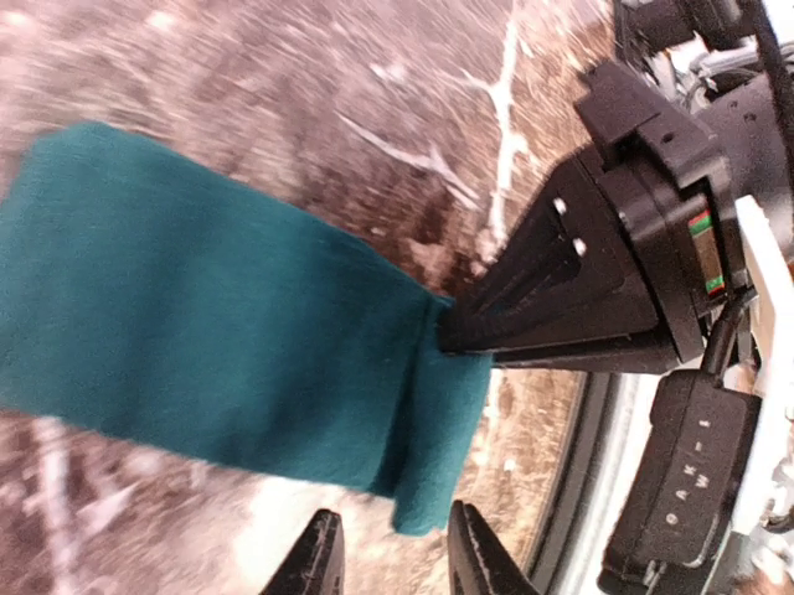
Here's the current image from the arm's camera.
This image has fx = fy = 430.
How far in the gripper's pointing direction does the dark teal-green fabric sock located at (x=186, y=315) lie beyond the fingertips? (in centimetres)
It's 3.8 centimetres.
How far must I translate sideways so my jaws align with the dark teal-green fabric sock? (in centimetres)
For the dark teal-green fabric sock: 5.9 centimetres to the left.
